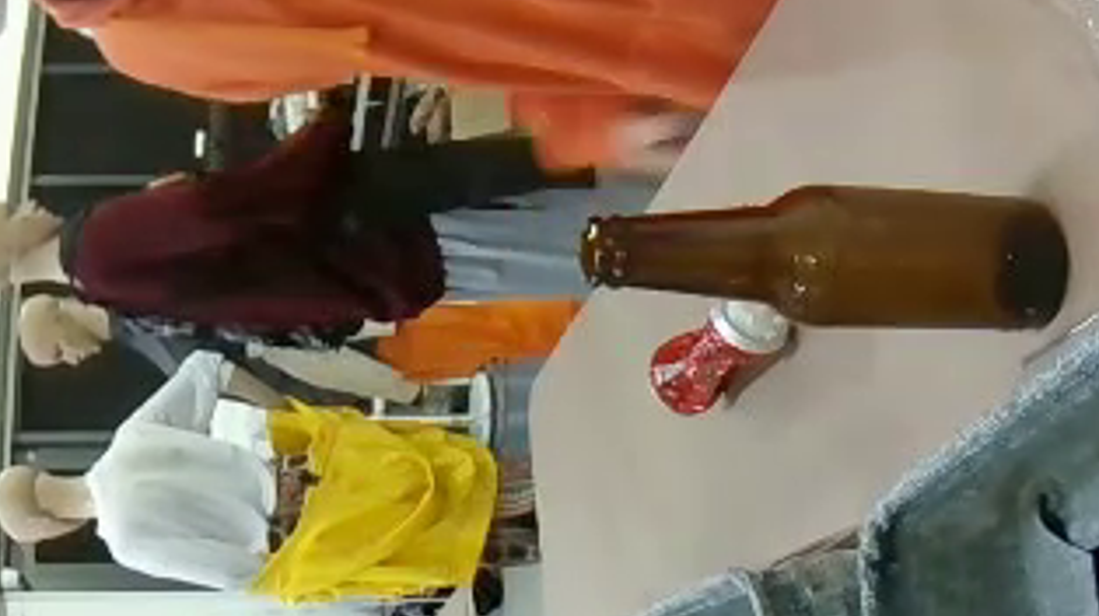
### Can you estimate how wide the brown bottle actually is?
Width-wise, the brown bottle comes in at 5.0 cm.

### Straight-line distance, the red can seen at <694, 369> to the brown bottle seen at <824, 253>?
The 3D distance between the red can seen at <694, 369> and the brown bottle seen at <824, 253> comes to 32.8 cm.

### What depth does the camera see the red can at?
From the viewpoint of this photo, the red can is 76.8 cm away.

